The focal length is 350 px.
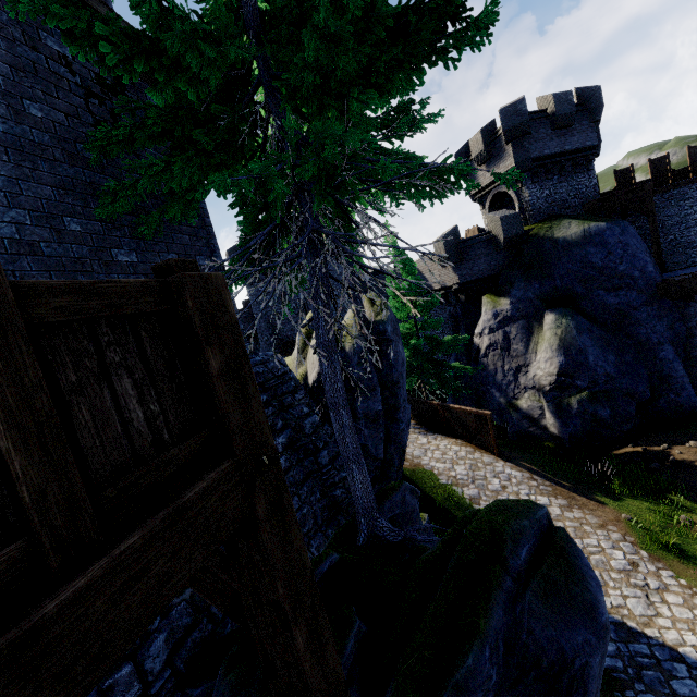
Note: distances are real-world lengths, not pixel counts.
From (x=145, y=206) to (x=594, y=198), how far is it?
1005 inches

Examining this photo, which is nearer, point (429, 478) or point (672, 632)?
point (672, 632)

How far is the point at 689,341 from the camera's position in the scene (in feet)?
56.4

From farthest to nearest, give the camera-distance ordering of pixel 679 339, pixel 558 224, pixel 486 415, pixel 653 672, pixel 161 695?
pixel 558 224
pixel 679 339
pixel 486 415
pixel 653 672
pixel 161 695

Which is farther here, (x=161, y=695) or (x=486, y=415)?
(x=486, y=415)

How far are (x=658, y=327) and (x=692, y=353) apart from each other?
2531mm

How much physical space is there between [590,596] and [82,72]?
30.7 feet

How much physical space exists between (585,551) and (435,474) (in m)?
5.11

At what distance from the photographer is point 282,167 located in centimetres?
390

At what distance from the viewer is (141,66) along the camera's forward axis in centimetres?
354

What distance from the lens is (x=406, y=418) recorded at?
9.80 metres

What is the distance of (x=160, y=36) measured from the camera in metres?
3.29

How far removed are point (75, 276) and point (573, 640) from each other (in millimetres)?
6688

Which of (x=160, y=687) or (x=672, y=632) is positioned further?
(x=672, y=632)

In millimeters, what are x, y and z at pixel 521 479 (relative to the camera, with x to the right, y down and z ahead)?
(6443, 4898, 13008)

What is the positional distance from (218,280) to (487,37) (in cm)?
378

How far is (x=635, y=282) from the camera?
57.0 ft

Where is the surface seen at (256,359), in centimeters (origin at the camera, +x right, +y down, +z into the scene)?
(-195, 24, 738)

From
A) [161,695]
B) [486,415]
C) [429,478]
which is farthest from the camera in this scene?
[486,415]

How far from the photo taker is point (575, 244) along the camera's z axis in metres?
18.6

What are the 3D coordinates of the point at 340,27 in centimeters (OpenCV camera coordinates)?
(-7, -294, 319)

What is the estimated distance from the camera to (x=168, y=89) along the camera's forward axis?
3873mm

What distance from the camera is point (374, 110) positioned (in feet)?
13.9
